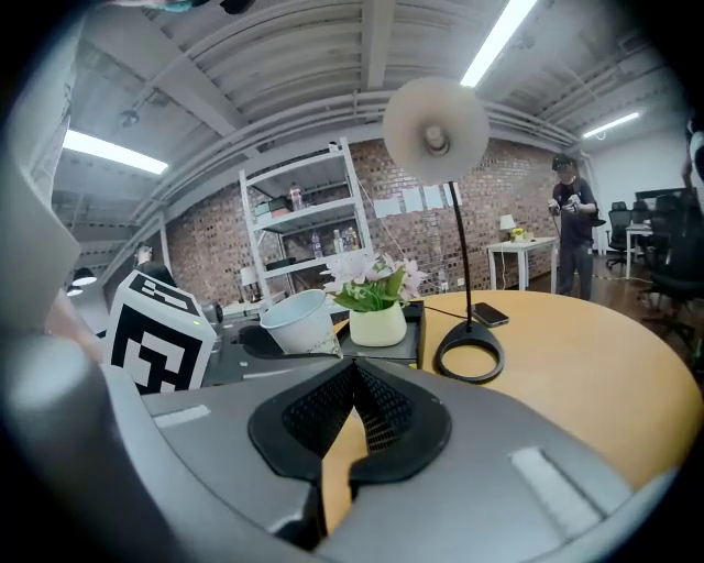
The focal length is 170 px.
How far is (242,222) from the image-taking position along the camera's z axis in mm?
1817

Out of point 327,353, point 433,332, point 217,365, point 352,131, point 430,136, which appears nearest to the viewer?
point 217,365

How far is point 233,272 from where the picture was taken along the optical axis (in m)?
1.905

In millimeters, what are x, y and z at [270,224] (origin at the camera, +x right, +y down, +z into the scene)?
(-691, -423, 1226)

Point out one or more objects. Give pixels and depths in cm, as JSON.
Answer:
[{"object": "phone", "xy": [490, 315], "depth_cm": 39.5}]

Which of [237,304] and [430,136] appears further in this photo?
[237,304]

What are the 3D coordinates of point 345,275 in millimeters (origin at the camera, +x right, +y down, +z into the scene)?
(-17, -3, 302)

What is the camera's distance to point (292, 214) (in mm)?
1215

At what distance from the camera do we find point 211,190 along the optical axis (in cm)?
173.7

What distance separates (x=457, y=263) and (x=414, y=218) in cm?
77.6

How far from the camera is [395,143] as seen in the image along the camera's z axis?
0.192 m

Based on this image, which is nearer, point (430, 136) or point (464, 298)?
point (430, 136)

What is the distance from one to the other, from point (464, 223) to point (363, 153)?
150.8 cm

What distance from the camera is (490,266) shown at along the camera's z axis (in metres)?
1.835

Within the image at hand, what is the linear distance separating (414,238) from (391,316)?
172.3cm

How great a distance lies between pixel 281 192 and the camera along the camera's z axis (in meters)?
1.606

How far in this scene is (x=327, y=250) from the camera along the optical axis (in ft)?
6.125

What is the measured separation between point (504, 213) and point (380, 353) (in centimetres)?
270.7
